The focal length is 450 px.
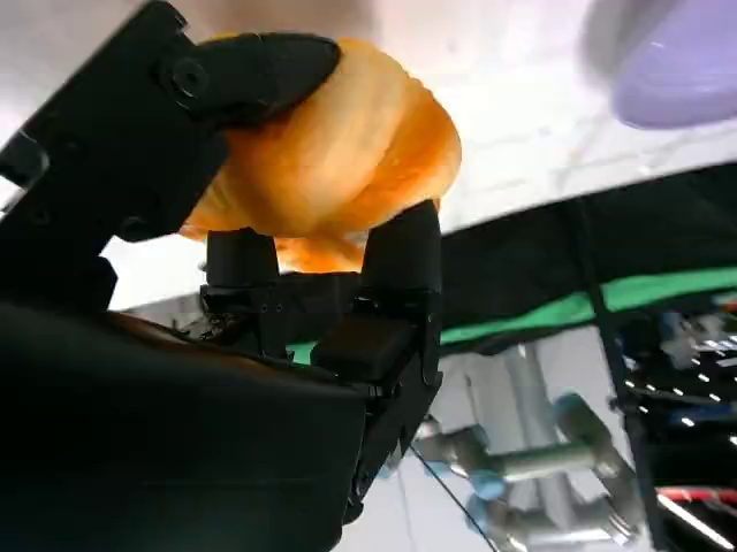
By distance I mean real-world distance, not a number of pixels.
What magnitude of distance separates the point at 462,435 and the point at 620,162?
0.940 m

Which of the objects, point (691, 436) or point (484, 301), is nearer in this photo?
point (484, 301)

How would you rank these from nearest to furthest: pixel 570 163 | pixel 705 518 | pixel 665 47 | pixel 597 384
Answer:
pixel 665 47
pixel 570 163
pixel 597 384
pixel 705 518

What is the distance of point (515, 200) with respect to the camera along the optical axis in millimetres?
408

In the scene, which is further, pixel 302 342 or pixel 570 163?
pixel 302 342

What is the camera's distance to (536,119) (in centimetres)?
26.5

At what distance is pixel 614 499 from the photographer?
1.441 m

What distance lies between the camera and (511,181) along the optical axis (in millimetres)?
358

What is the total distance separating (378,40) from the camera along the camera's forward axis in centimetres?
17.5

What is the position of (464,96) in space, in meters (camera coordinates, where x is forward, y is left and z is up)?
(0.225, -0.048, 0.093)

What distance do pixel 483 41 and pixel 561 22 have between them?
1.30 inches

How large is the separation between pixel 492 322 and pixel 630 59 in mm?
621

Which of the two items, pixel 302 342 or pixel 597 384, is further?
pixel 597 384

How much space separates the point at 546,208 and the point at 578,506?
123.6cm

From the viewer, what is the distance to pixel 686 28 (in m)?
0.207

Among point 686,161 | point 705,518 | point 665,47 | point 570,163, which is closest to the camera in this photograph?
point 665,47

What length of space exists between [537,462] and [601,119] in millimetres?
1100

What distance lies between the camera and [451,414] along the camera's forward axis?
1732 mm

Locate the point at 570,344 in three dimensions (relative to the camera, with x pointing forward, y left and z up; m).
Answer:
(1.575, -0.704, -0.225)

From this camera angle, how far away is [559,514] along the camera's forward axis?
1523mm

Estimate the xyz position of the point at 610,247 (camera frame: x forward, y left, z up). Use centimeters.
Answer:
(76.4, -41.1, 5.6)

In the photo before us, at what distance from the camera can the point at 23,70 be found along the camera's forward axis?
0.500 ft

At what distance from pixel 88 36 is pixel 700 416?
5.907 m
